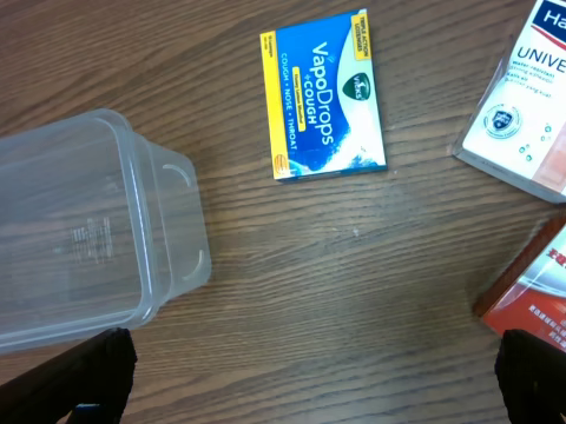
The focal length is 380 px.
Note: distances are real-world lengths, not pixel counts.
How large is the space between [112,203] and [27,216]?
94mm

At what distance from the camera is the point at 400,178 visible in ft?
0.915

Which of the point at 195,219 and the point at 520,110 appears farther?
the point at 195,219

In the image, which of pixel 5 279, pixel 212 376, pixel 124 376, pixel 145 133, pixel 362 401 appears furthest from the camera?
pixel 5 279

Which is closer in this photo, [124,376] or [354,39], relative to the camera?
[124,376]

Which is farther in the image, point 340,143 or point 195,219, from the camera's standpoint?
point 195,219

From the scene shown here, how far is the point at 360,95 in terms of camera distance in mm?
261

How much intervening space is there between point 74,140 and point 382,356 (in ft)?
0.864

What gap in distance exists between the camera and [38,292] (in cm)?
36.9

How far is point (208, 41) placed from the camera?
32.7cm

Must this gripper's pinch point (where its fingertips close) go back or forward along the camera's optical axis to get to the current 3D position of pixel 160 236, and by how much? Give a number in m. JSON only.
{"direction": "forward", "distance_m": 0.145}

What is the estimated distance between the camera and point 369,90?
0.259 m

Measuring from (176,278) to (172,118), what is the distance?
151 mm

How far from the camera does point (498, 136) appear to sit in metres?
0.227

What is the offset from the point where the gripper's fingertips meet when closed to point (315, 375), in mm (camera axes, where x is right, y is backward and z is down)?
(19, -198, 91)

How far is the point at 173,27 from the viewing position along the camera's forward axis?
0.337m

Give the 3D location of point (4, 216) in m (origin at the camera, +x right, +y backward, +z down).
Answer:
(-0.266, -0.383, 0.004)

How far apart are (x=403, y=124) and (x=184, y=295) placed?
224 mm

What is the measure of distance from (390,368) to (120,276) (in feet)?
0.781

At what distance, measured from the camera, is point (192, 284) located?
278mm

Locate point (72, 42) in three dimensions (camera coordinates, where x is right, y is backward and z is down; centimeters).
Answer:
(-19.5, -36.7, -15.8)

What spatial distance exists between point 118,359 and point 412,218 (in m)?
0.229

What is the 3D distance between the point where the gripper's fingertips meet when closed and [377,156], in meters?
0.190

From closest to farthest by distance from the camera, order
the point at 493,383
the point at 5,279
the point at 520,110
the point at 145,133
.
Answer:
1. the point at 520,110
2. the point at 493,383
3. the point at 145,133
4. the point at 5,279

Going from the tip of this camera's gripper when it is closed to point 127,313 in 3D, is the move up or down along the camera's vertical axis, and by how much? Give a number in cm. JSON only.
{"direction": "down", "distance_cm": 2.5}

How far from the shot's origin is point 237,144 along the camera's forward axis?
317 mm

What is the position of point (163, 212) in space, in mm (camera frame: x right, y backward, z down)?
(-76, -251, 0)
